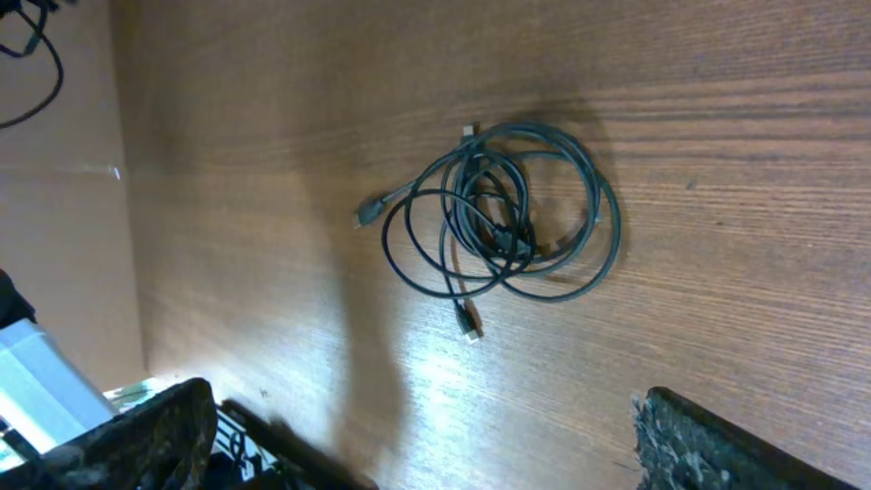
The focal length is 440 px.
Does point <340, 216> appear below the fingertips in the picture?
no

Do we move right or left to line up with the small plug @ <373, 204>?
left

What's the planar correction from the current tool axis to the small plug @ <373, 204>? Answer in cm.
5.1 centimetres to the left, 5.4 centimetres down

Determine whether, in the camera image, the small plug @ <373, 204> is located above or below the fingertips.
above

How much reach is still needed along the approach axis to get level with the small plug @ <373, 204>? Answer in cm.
around 28.2 centimetres

